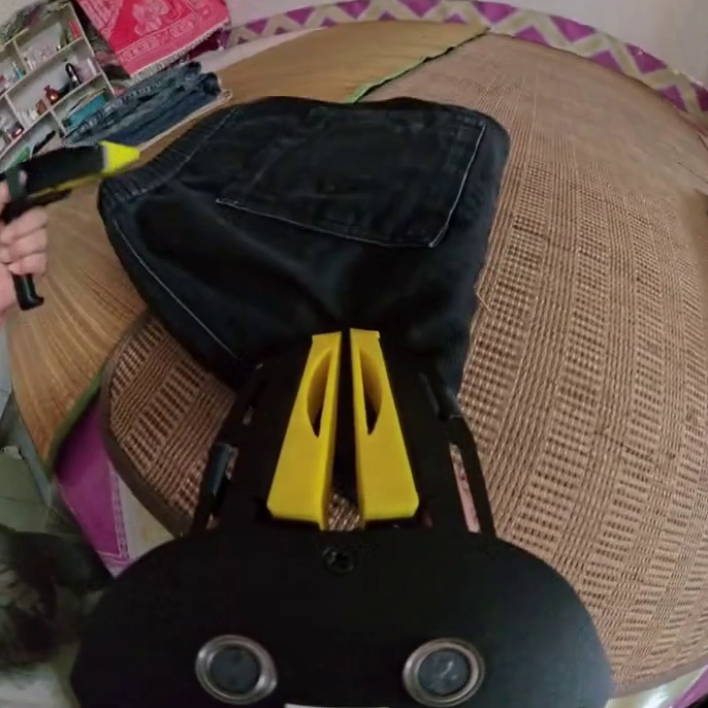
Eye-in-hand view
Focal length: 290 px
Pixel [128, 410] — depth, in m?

Somewhere near 0.296 meters.

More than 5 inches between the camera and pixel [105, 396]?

Yes.

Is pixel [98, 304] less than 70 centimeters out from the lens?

Yes.

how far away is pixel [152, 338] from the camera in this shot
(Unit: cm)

I'd estimate 33.6 centimeters.

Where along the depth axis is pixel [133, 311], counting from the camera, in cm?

About 35.8 centimeters.

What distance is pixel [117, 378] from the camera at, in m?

I'd say 0.319 meters.

